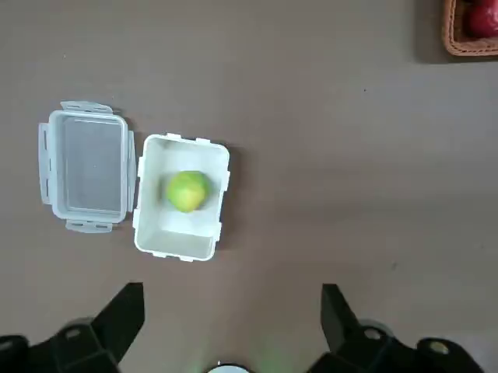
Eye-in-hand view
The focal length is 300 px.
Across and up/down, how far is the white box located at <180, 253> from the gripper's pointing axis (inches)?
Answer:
Left: 5.1 inches; down: 4.7 inches
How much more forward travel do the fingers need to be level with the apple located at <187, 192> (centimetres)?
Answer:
About 42.1 centimetres
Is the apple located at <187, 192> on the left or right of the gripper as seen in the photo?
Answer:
Left
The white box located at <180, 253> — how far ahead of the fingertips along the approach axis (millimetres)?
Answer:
About 399 millimetres
